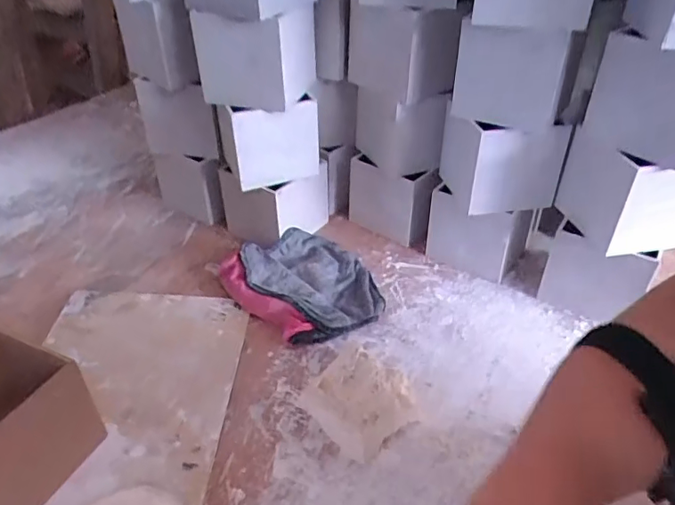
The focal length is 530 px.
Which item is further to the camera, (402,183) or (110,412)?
(402,183)

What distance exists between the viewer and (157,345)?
605 millimetres

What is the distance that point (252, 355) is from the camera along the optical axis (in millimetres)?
616

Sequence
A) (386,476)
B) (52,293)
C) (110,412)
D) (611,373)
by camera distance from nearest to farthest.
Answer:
1. (611,373)
2. (386,476)
3. (110,412)
4. (52,293)

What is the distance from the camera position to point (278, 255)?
751mm

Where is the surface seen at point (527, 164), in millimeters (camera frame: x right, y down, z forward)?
(220, -102, 612)

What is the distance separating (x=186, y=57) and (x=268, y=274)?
30.1cm

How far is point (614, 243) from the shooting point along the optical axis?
0.56 m

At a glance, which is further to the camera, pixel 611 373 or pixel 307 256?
pixel 307 256

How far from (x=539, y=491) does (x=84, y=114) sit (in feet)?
4.32

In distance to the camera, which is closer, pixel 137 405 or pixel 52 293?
pixel 137 405

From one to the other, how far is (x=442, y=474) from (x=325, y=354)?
0.19m

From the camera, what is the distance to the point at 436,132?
2.437 ft

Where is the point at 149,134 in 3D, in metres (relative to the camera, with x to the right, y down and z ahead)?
(-0.292, -0.183, 0.819)

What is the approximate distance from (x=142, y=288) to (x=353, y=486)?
393 mm

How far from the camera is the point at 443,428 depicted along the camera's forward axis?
52.8 centimetres

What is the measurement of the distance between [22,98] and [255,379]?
2.27m

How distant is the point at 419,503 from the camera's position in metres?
0.47

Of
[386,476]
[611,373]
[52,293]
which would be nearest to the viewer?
[611,373]

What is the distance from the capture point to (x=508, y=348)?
0.61 meters

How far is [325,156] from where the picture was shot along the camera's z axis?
2.613ft

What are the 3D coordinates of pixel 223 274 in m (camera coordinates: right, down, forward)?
(-0.154, 0.029, 0.710)

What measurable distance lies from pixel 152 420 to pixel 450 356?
33.0cm
